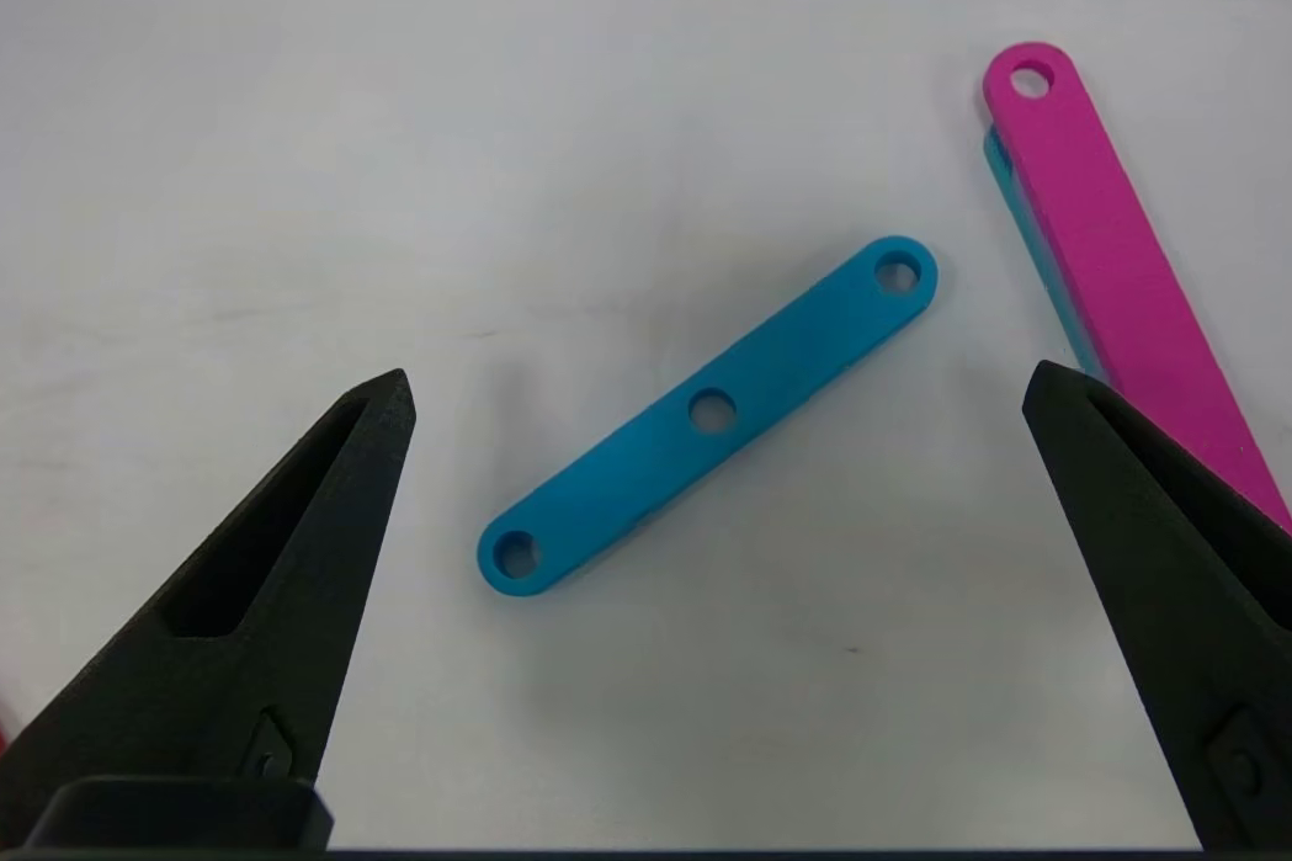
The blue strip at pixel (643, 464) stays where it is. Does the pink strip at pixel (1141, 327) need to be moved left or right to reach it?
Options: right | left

left

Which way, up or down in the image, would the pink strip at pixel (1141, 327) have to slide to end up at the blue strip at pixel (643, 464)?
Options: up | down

down

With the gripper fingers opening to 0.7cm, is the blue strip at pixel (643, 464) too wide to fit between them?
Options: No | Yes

Yes

